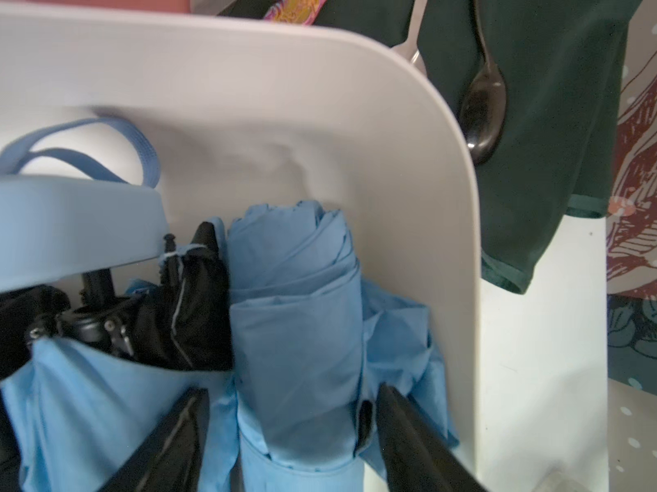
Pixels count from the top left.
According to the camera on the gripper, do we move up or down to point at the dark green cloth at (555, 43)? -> Up.
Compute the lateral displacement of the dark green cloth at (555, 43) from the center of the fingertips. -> Right 6.8 inches.
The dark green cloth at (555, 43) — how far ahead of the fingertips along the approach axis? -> 6.1 inches.
